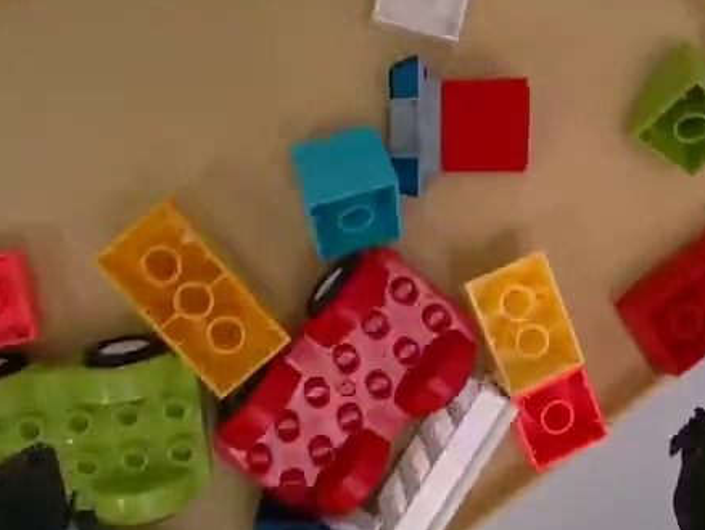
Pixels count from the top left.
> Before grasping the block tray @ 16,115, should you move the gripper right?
No.
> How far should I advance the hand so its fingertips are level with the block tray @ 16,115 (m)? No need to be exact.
0.15m.
